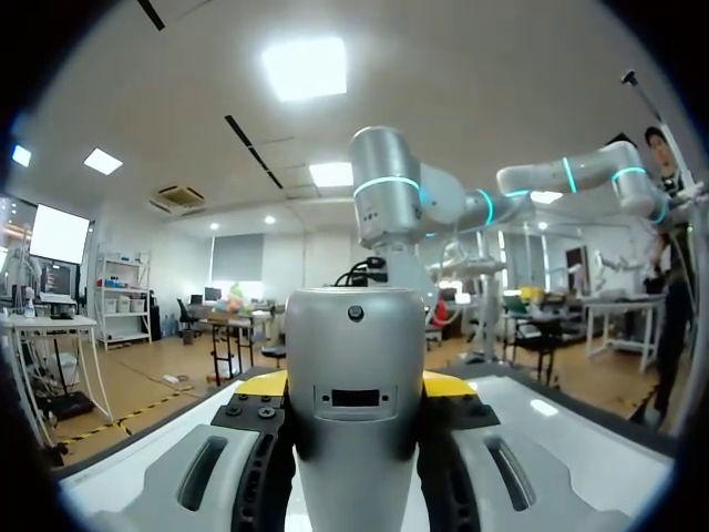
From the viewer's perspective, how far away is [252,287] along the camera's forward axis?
474.0cm

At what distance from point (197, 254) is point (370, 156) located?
590.2cm

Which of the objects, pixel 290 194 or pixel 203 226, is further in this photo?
pixel 203 226

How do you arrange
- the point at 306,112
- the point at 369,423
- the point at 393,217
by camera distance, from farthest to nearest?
the point at 306,112 > the point at 393,217 > the point at 369,423

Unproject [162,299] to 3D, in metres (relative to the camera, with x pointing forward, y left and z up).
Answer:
(3.626, 4.159, -0.543)

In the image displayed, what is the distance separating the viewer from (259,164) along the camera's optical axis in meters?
2.622

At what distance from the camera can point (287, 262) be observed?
4.876 m

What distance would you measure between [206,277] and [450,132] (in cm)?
581.2

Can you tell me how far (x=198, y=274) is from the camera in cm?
472.0

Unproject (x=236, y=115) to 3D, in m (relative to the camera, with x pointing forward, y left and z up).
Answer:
(1.660, 1.196, 1.535)

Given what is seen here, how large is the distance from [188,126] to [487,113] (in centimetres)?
304.1

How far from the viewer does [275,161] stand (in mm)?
2604

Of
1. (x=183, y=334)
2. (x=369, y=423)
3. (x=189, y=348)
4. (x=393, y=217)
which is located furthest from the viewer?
(x=183, y=334)

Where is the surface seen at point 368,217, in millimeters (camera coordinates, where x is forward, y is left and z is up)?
(305, -11, 74)

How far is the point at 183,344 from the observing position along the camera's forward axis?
3349mm

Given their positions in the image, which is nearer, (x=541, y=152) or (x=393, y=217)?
(x=393, y=217)

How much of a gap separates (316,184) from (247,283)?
108.79 inches

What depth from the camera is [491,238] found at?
14.293ft

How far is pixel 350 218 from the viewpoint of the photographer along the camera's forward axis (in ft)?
15.125

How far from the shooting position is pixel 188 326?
4130 mm

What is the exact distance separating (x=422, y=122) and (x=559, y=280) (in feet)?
14.039

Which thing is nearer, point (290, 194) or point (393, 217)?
point (393, 217)

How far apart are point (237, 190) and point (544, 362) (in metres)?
4.888
